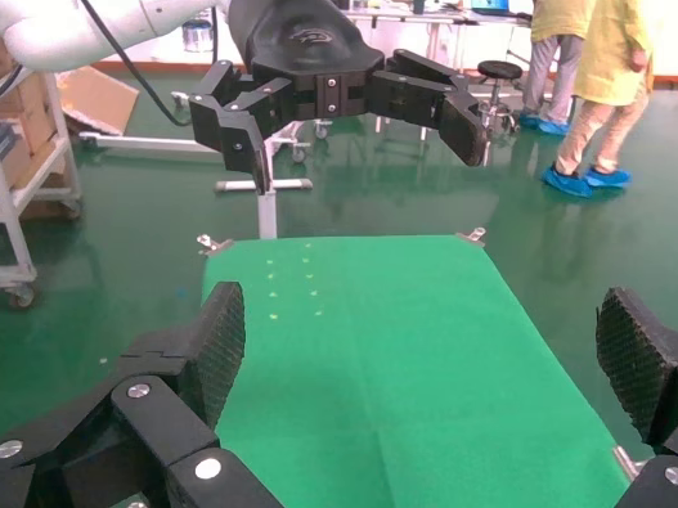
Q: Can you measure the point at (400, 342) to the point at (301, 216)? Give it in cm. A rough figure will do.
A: Roughly 200 cm
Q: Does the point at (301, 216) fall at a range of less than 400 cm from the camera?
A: Yes
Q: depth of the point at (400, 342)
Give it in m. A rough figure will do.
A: Roughly 0.93 m
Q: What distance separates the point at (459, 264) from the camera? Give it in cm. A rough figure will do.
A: Roughly 113 cm
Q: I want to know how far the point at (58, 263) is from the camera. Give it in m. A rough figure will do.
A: Roughly 2.26 m
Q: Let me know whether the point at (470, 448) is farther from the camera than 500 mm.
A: Yes
